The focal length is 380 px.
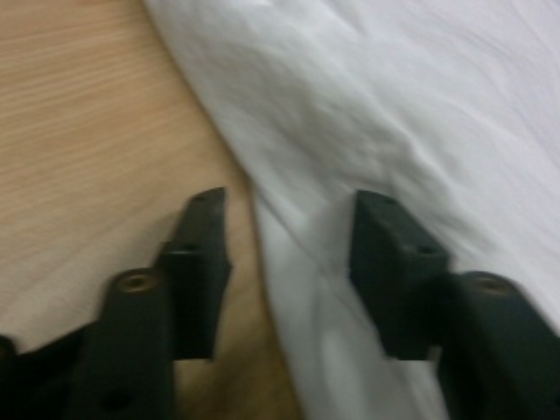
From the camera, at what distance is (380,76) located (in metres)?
0.17

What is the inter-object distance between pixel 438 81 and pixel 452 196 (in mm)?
70

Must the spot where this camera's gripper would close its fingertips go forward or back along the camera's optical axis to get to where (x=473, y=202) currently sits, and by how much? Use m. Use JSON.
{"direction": "forward", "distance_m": 0.027}

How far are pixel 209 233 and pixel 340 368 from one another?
0.04m

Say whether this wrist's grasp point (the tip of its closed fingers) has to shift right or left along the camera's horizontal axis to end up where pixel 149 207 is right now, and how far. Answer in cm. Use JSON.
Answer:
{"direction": "left", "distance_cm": 4.2}

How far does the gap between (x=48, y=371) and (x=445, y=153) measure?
5.68 inches

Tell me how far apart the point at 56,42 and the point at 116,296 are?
0.12 meters

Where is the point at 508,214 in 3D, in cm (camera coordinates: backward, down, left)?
(-14.6, 0.2, -8.5)

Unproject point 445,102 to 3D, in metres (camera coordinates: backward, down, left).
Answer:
(-0.173, -0.048, -0.073)

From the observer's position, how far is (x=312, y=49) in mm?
151

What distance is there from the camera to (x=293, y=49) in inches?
5.68

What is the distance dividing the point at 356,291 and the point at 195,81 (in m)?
0.08

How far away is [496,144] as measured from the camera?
171mm

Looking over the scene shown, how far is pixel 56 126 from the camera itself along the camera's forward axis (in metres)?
0.12

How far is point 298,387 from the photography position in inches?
3.45

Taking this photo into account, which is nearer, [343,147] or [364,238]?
[364,238]

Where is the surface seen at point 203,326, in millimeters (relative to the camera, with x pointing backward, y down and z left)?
(-74, 23, 15)

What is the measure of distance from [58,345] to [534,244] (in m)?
0.15

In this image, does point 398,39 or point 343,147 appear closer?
point 343,147

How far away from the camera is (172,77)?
0.13 meters

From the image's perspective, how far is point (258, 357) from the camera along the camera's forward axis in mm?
88

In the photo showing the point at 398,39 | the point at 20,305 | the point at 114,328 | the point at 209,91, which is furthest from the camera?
the point at 398,39

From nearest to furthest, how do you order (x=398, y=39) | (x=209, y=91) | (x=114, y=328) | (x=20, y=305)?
1. (x=114, y=328)
2. (x=20, y=305)
3. (x=209, y=91)
4. (x=398, y=39)

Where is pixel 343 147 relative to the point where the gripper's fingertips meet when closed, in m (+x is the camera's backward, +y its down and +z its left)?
(-0.012, -0.028, -0.019)

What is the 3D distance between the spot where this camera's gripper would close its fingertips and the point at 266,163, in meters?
0.02

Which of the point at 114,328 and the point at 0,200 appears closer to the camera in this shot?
the point at 114,328

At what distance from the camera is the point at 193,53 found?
0.13 m
